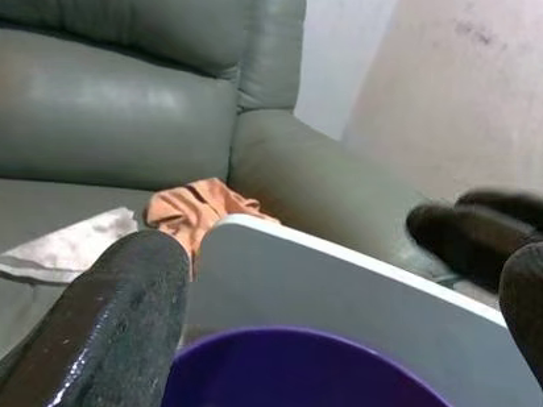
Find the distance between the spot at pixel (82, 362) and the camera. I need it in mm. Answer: 62 millimeters
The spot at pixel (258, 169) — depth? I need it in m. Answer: 1.015 meters
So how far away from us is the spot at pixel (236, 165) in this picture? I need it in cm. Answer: 106.3 centimeters
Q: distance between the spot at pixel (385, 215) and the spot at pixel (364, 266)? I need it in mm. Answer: 358 millimeters
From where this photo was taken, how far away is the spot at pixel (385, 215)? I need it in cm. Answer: 84.0 centimeters
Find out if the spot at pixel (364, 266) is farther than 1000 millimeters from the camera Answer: No
